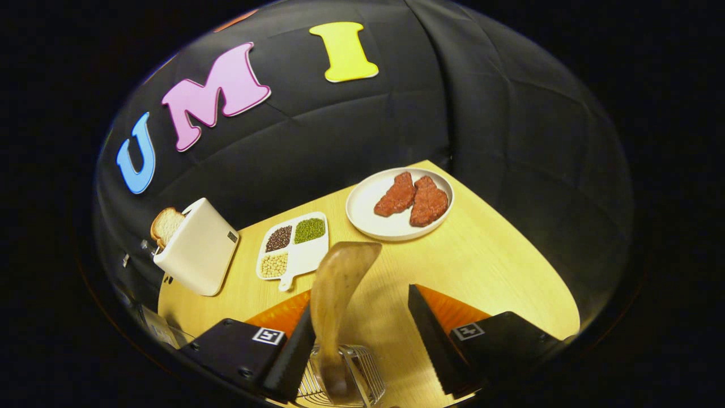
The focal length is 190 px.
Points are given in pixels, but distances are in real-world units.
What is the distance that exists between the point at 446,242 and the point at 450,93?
2.086 ft

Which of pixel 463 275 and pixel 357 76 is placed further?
pixel 357 76

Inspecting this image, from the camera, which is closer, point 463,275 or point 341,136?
point 463,275

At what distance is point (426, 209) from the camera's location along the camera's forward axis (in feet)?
0.947

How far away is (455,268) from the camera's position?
0.711 ft

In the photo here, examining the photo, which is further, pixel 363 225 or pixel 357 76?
pixel 357 76

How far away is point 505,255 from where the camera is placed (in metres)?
0.200

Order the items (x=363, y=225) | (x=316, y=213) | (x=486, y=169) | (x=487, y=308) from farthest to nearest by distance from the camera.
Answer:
(x=486, y=169) > (x=316, y=213) > (x=363, y=225) > (x=487, y=308)

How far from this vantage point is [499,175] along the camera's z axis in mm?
549

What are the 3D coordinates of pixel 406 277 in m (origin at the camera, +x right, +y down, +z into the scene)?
(0.060, 0.108, 0.231)

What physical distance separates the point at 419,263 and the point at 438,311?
6.18 inches

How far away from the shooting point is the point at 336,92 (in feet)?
1.370

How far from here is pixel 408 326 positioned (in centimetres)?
17.1

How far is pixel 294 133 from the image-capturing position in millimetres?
454

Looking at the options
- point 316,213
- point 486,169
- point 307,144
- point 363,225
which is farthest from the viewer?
point 486,169

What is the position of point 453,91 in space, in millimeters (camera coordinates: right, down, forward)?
(338, -496, 471)

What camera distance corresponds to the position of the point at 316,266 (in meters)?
0.271

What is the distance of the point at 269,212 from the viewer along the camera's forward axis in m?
0.568

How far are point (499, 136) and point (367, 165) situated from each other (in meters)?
0.508

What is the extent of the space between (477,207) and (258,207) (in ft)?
2.033

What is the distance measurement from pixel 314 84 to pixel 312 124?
145 mm

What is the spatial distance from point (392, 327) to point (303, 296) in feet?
0.437

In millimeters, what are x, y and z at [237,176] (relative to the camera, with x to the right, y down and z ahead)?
(-392, -115, 458)
